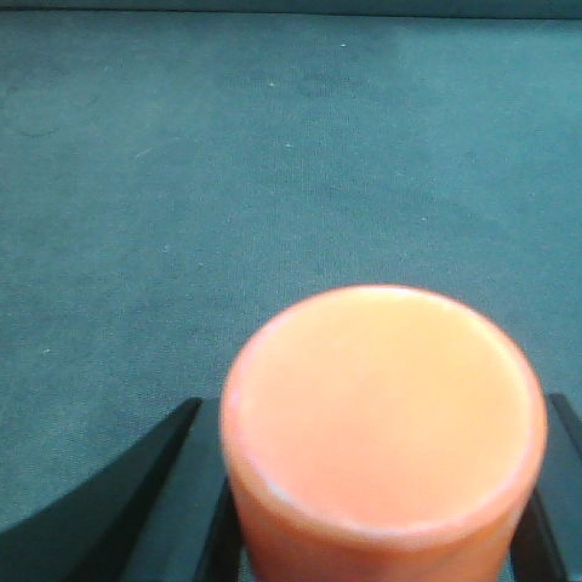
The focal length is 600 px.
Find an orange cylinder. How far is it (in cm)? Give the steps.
Position in the image: (383, 415)
Endpoints: (222, 434), (545, 434)
Size in pixels = 545 - 222 = 323 px
Actual size ≈ 4.4 cm
Depth = focal length · actual size / size in pixels = 600 · 4.4 / 323 = 8.2 cm
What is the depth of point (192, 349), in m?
0.46
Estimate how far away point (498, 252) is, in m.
0.54
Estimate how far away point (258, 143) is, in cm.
62.8
